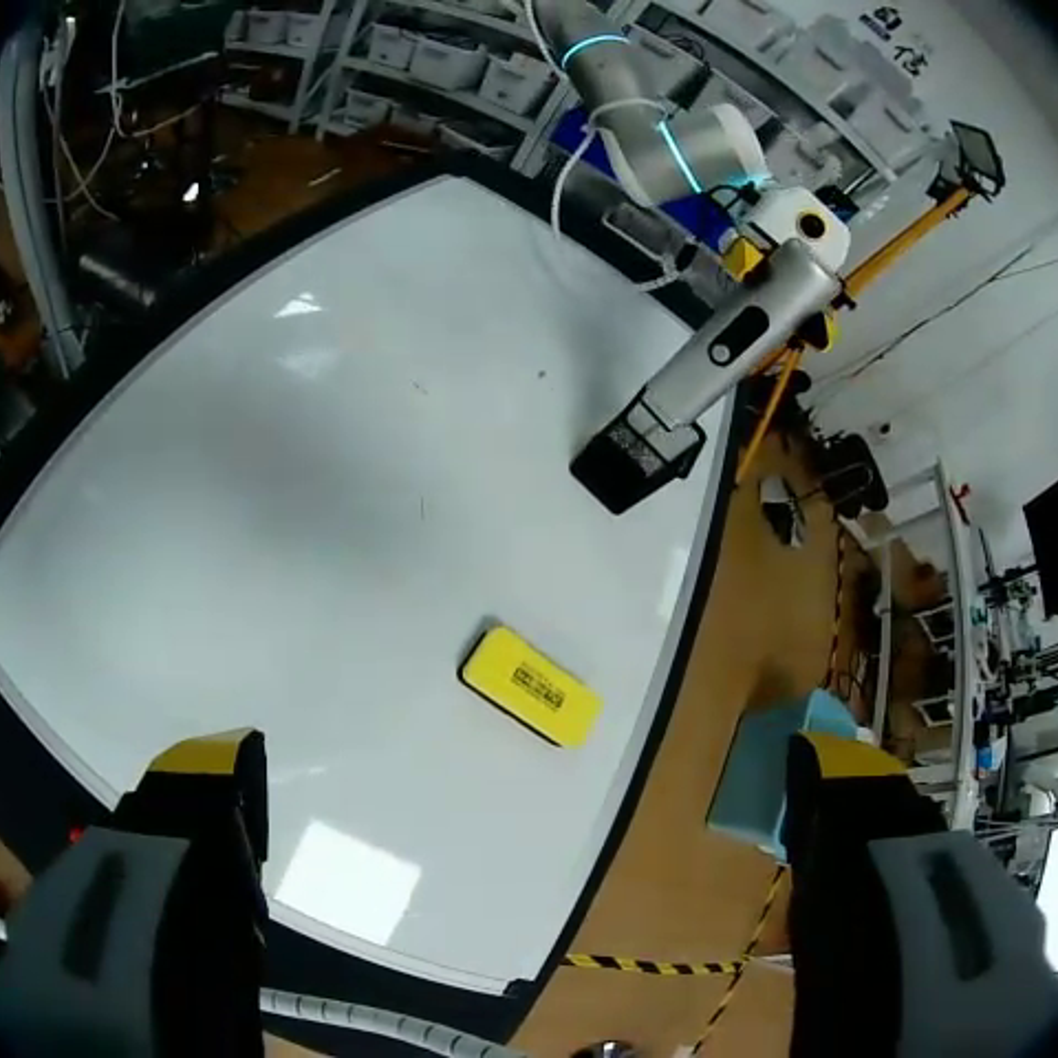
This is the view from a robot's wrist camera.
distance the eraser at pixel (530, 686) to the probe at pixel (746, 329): 30cm
